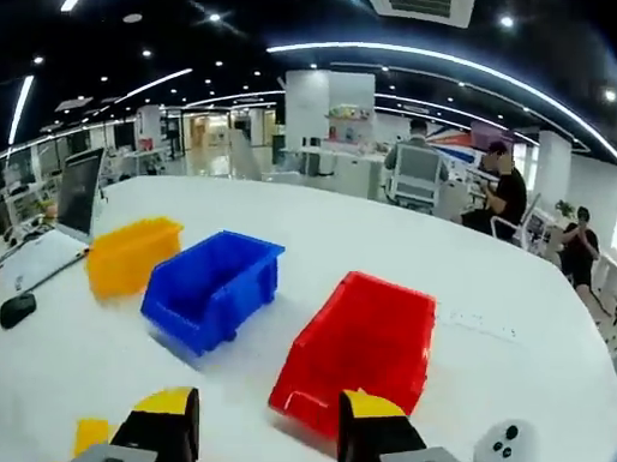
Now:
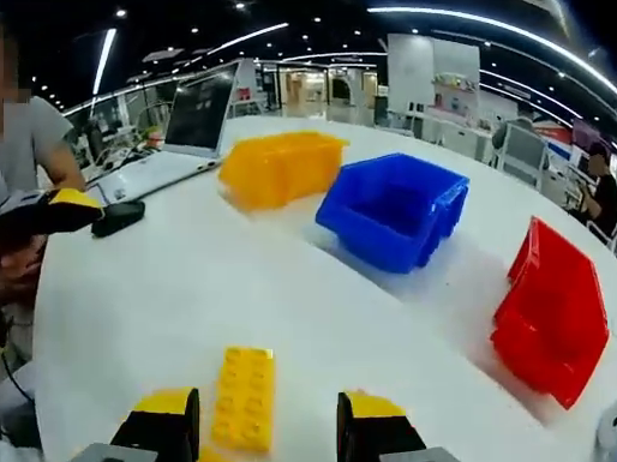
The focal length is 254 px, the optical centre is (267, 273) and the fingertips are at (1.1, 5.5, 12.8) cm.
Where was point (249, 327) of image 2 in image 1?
[95, 404]
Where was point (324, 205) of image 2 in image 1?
[145, 302]
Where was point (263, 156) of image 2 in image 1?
[114, 251]
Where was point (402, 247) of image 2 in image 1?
[194, 334]
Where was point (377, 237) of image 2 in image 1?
[177, 327]
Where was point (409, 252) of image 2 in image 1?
[200, 338]
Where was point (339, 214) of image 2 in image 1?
[154, 309]
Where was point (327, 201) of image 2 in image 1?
[146, 298]
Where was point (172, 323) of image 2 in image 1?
[52, 403]
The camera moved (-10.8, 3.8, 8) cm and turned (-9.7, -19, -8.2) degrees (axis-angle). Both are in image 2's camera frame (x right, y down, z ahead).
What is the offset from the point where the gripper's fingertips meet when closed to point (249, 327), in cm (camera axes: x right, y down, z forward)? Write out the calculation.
Match in image 1: (95, 404)
Lens distortion: too large to triangulate
Depth by eye ~ 19.3 cm
Right of the camera = (x - centre x) * depth / focal length = (249 - 267) * 19.3 / 254 = -1.4 cm
Down from the camera = (y - centre y) * depth / focal length = (327 - 273) * 19.3 / 254 = 4.1 cm
From the fingertips = (right, down, depth) - fingertips = (-1.4, 4.1, 19.3) - (1.1, 5.5, 12.8) = (-2.5, -1.4, 6.5) cm
Between the fingers? no
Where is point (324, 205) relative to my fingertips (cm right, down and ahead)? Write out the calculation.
Match in image 1: (145, 302)
Lens distortion: too large to triangulate
Depth by eye ~ 24.5 cm
Right of the camera ~ 5.8 cm
Down from the camera ~ -6.8 cm
From the fingertips = (right, down, depth) - fingertips = (5.8, -6.8, 24.5) - (1.1, 5.5, 12.8) = (4.7, -12.3, 11.7) cm
Between the fingers? no
